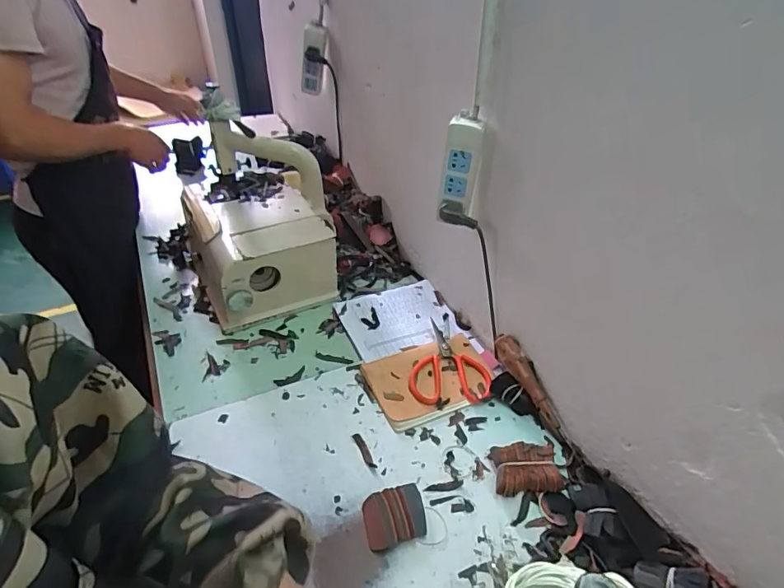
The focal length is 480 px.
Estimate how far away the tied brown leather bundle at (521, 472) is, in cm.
68.3
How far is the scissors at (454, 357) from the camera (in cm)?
85.3
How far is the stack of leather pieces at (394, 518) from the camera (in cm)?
62.7
